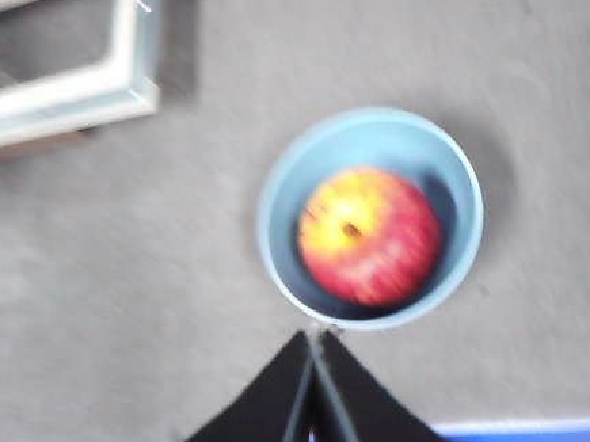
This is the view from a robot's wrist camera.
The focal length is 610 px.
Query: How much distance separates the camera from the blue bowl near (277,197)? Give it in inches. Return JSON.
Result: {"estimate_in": 14}
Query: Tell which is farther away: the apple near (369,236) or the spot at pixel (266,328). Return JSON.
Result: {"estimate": "spot at pixel (266,328)"}
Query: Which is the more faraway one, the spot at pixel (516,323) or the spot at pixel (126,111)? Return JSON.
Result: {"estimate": "spot at pixel (126,111)"}
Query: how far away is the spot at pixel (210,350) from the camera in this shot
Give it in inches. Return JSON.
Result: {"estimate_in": 15}
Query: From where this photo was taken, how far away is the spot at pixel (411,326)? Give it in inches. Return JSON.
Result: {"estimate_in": 14}
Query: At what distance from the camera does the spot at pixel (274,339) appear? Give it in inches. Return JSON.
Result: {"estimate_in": 15}
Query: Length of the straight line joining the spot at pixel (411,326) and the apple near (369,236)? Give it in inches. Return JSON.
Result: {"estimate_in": 3}
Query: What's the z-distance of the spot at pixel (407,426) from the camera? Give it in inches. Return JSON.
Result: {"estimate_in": 3}
